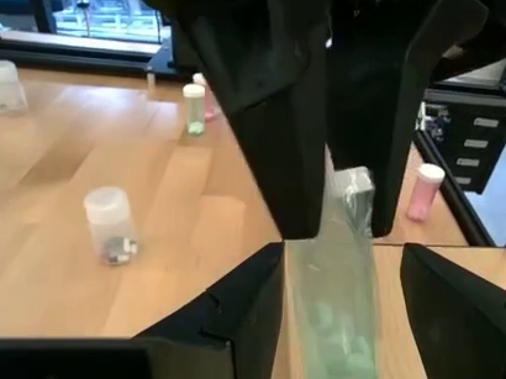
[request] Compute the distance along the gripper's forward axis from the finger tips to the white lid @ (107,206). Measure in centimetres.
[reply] 19.4 centimeters.
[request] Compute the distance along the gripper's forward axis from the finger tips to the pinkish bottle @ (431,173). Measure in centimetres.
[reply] 29.9 centimeters.
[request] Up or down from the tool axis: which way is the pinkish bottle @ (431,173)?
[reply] Down.
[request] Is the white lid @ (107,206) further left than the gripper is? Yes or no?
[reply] Yes.
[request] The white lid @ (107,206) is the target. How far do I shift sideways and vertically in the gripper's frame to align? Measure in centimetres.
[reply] Left by 16.8 centimeters, down by 5.9 centimeters.
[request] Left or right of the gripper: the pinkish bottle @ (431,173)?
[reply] Right.
